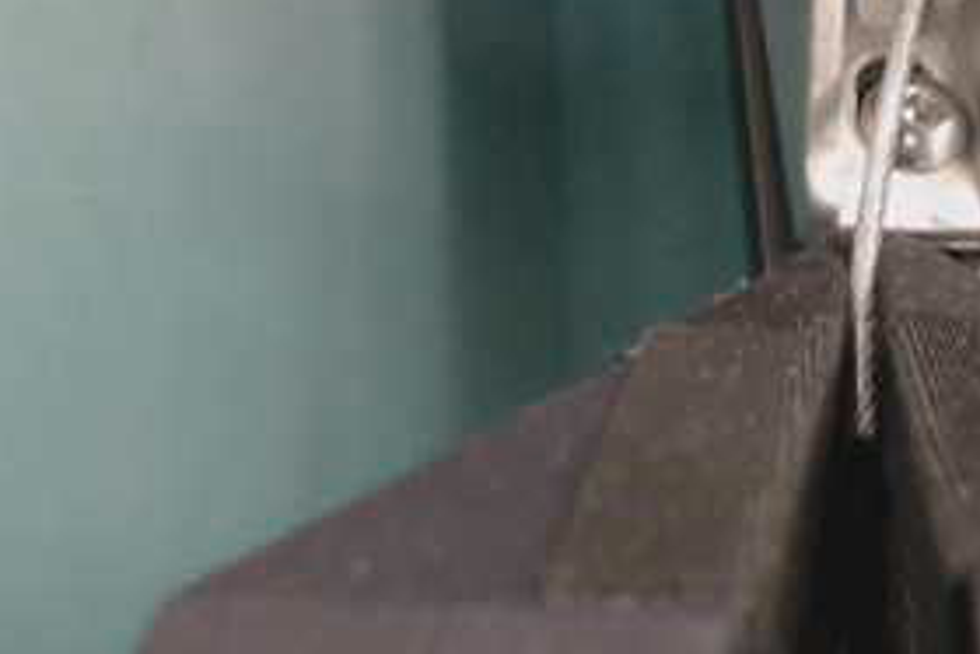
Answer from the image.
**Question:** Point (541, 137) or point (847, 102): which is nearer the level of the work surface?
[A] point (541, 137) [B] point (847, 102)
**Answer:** [A] point (541, 137)

